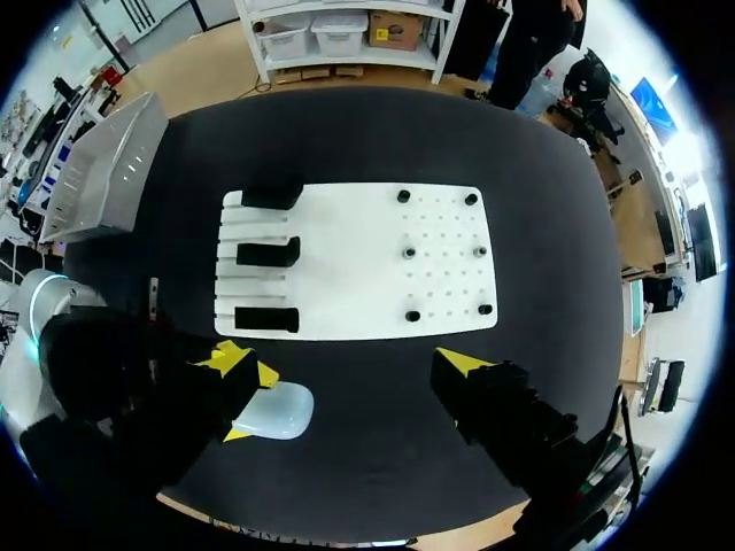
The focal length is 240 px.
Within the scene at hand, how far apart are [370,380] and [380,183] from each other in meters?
0.20

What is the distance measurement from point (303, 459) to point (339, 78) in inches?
67.73

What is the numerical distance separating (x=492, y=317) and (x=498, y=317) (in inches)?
0.53

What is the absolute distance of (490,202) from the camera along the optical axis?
0.25 metres

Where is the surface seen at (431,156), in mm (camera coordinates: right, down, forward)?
(94, -133, 259)

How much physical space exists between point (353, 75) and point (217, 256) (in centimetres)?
152.2

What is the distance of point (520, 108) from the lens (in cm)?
111.7

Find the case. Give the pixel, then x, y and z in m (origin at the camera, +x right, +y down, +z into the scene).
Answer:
(278, 411), at (-0.038, 0.074, 0.106)

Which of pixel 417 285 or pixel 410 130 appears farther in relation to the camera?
pixel 410 130

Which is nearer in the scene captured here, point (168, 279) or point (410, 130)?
point (168, 279)

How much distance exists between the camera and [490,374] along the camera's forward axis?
0.07 m

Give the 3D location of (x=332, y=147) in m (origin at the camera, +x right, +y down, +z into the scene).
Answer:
(-0.024, -0.142, 0.262)

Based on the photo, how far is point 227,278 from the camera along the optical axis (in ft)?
0.74

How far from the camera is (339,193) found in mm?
243

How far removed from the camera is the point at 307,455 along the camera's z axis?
7.91 inches

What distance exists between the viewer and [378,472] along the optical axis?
0.645ft

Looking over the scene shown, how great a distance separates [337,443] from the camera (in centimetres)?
20.4

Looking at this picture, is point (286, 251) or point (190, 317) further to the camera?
point (190, 317)
